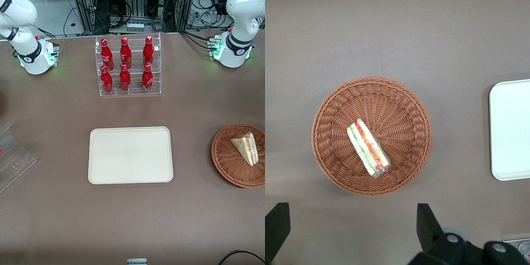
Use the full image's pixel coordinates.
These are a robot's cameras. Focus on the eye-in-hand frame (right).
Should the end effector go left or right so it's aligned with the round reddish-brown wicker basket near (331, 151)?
left
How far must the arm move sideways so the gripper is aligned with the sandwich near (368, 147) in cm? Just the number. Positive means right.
+0.9
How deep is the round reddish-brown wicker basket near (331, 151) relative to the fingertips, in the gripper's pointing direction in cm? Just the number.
40.4
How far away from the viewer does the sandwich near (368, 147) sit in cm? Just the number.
49.4
